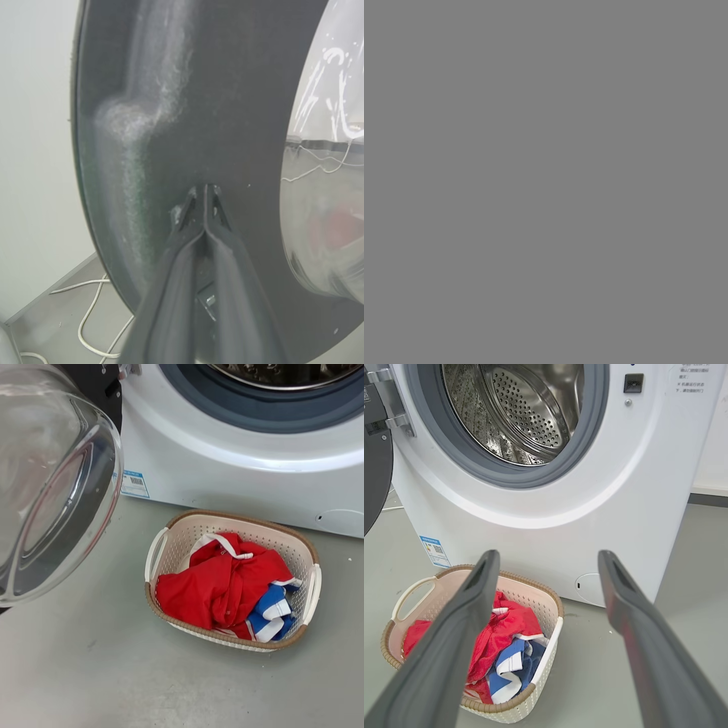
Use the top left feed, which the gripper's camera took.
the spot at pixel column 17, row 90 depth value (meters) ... 0.631
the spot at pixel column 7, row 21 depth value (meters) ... 0.578
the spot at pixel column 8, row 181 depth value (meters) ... 0.675
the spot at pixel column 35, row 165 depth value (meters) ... 0.704
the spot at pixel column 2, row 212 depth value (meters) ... 0.685
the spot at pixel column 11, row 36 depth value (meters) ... 0.592
